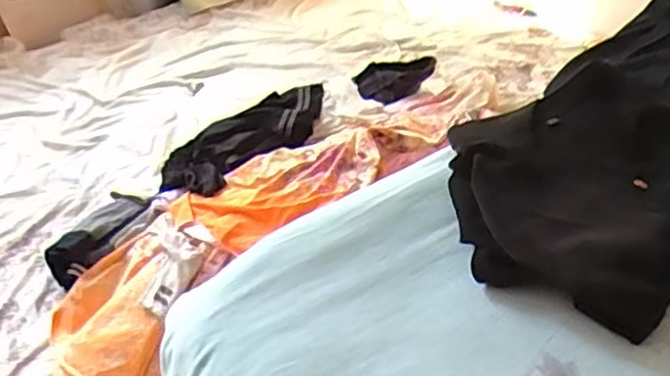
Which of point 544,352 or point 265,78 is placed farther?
point 265,78

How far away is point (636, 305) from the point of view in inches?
19.14

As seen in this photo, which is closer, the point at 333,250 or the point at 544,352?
the point at 544,352

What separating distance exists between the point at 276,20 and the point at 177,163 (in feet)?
3.023

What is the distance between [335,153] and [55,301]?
642 millimetres

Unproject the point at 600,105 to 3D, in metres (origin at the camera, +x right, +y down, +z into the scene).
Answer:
(0.292, -0.091, 0.671)

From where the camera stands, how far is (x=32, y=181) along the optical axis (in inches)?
68.67

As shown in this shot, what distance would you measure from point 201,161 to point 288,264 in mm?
797

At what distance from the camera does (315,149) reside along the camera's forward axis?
1.318 metres

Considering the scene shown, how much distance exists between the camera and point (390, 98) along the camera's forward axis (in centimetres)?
154.5

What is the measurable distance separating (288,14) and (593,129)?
1.732 m

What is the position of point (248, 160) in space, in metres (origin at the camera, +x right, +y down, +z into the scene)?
(-0.173, -0.057, 1.318)

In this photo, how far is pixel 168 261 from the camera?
45.02 inches

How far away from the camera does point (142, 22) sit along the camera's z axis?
7.867 feet

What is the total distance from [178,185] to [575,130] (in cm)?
93.9

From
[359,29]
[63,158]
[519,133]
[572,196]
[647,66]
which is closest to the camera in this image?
[572,196]

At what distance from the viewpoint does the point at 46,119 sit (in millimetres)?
1976

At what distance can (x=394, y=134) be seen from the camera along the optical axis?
1.231 m

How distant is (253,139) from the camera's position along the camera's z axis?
136.1 centimetres

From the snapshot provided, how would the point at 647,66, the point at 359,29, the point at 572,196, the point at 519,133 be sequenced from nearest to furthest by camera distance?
the point at 572,196 < the point at 519,133 < the point at 647,66 < the point at 359,29

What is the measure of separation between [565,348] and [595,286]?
56 millimetres

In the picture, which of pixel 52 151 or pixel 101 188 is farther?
pixel 52 151

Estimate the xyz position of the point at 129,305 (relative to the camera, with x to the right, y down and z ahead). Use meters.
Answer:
(-0.354, 0.206, 1.154)
